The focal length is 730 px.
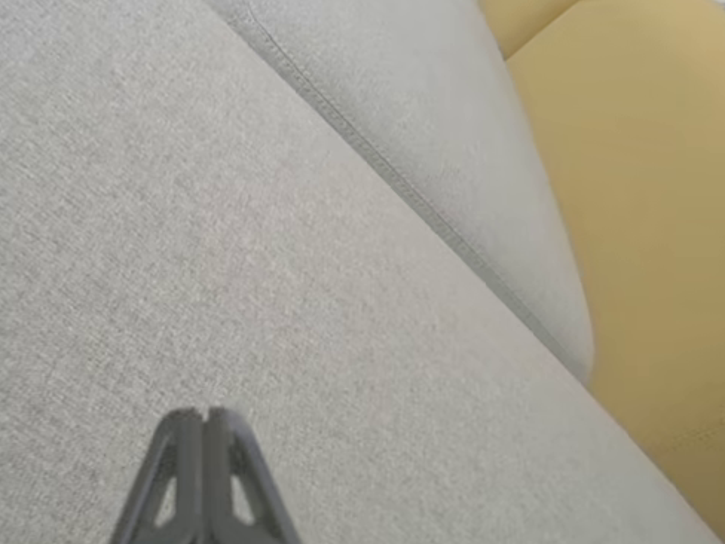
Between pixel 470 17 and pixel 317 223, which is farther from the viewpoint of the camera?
pixel 470 17

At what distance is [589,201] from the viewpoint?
1131mm

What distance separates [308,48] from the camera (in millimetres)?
627

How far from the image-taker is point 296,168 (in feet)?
1.168

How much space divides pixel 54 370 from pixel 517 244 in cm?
62.8

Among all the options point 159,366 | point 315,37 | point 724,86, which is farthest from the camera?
point 724,86

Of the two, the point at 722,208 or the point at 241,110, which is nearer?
the point at 241,110

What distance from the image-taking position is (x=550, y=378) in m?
0.474

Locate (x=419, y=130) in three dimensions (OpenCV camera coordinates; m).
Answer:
(0.047, -0.125, 0.696)

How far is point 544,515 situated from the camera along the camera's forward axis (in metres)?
0.342

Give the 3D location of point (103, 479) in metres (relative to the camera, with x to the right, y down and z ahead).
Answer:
(-0.063, 0.051, 0.168)

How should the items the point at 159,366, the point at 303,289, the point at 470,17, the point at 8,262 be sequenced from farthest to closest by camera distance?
the point at 470,17 > the point at 303,289 > the point at 159,366 > the point at 8,262

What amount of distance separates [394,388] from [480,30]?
1093mm

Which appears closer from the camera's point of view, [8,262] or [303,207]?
[8,262]

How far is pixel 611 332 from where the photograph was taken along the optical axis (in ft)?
2.998

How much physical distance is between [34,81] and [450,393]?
0.712 ft

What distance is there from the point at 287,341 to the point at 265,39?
408 mm

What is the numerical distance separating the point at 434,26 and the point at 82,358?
33.07 inches

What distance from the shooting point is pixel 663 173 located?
3.511 ft

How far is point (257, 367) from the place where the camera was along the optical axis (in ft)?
0.782

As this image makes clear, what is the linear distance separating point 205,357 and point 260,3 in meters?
0.469

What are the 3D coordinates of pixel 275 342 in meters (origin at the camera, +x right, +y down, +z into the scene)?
(-0.030, 0.024, 0.254)

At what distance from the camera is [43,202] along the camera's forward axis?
0.668ft
